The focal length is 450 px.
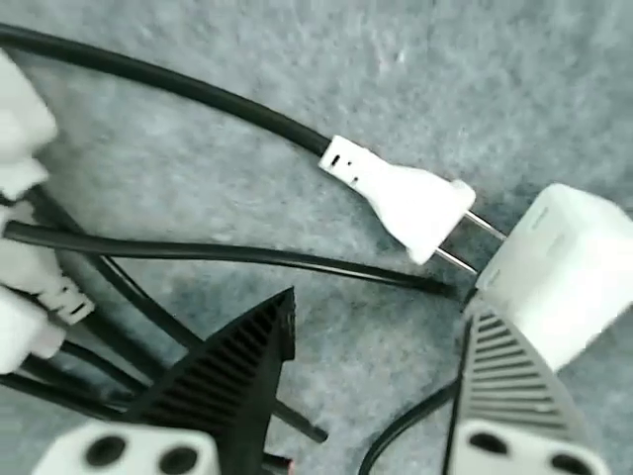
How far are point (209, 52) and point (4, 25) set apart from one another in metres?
0.049

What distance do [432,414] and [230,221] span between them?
9.9 cm

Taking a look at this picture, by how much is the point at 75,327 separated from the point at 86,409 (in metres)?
0.031

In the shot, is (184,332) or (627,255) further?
(184,332)

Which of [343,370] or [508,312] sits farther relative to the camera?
[343,370]

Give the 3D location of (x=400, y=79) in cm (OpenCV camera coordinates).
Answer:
(2.1, -4.0, 11.2)

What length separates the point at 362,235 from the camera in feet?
0.428

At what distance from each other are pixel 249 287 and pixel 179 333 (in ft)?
0.082

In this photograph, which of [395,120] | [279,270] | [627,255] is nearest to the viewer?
[627,255]

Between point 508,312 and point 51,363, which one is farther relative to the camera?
point 51,363

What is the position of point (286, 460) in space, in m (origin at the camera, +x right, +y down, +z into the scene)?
(-0.009, 0.069, 0.139)

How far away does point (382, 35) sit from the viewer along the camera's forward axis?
0.108 meters

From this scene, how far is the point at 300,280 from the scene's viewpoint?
13.8 centimetres

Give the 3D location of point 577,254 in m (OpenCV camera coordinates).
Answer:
(0.057, 0.004, 0.097)

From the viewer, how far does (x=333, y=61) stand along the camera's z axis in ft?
0.364

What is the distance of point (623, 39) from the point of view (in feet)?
0.349

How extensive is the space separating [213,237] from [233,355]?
4.3cm

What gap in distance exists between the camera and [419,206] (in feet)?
0.373

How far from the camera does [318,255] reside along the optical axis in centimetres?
13.4

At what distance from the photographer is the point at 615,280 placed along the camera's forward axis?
0.315 feet

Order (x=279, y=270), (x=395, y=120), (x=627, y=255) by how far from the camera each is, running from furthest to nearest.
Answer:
(x=279, y=270) > (x=395, y=120) > (x=627, y=255)

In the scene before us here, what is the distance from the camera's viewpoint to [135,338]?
0.149 metres

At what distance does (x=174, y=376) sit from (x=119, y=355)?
6.9 cm
